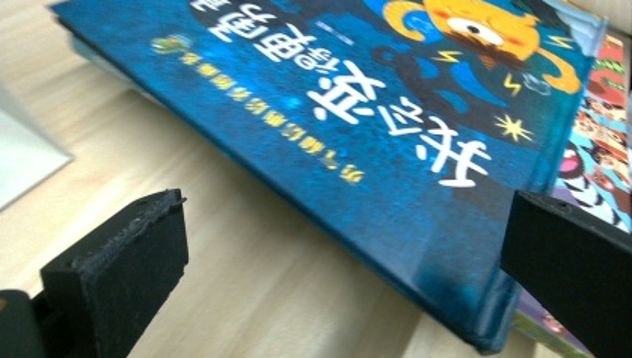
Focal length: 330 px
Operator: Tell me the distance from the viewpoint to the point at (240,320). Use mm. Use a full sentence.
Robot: The z-distance from the camera to the point at (240,320) is 129 mm.
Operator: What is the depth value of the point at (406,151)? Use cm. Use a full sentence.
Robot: The depth of the point at (406,151) is 12.9 cm.
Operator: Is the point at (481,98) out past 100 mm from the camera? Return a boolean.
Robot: true
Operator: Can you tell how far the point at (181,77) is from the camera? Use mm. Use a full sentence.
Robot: Relative to the camera, the point at (181,77) sits at a depth of 133 mm.
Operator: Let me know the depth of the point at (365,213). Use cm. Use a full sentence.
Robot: The point at (365,213) sits 10.4 cm from the camera.
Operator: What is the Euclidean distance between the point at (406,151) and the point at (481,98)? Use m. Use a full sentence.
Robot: The point at (406,151) and the point at (481,98) are 0.069 m apart.
